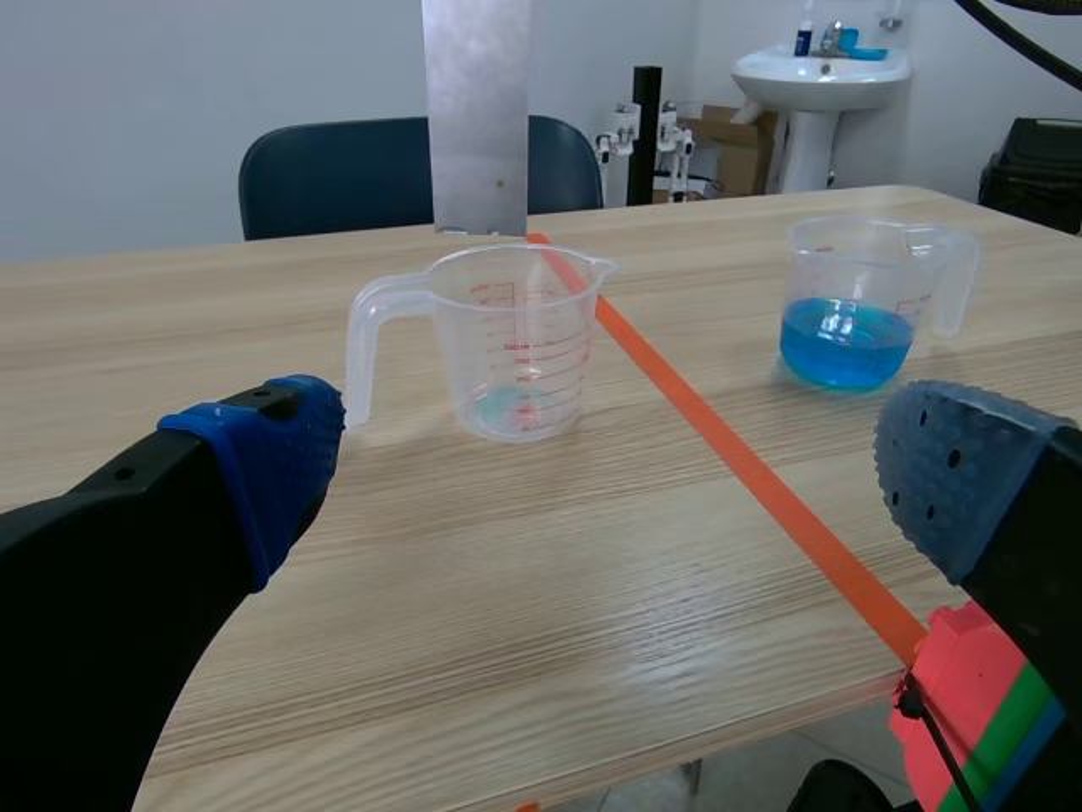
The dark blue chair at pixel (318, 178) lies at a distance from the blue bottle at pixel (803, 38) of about 2.220 m.
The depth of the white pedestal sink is 2.213 m.
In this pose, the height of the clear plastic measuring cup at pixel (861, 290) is 0.086 m.
